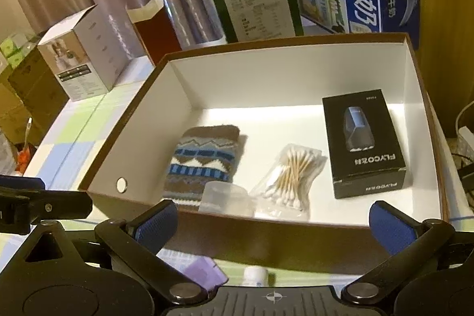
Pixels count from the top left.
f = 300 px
Operator: If the camera pans left, will the brown box located at x=26, y=92 drift toward the middle of the frame?
Robot: Yes
Operator: If you stood beside the camera facing the same way as the lens, which side is the black carton located at x=365, y=154 on, right or left?
Robot: Right
